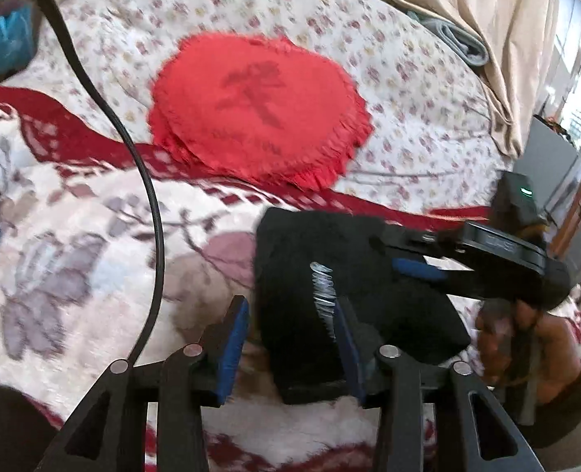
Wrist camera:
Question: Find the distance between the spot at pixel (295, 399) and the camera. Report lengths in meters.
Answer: Approximately 0.168m.

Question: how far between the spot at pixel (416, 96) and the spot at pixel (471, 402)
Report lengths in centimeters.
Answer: Close to 72.8cm.

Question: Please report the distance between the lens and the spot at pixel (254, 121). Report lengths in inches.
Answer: 14.6in or so.

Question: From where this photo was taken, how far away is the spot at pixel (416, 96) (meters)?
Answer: Somewhere near 0.554m.

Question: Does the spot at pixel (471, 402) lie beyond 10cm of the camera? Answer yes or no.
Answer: No.

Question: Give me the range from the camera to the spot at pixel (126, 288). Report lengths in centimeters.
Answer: The depth is 18.0cm.

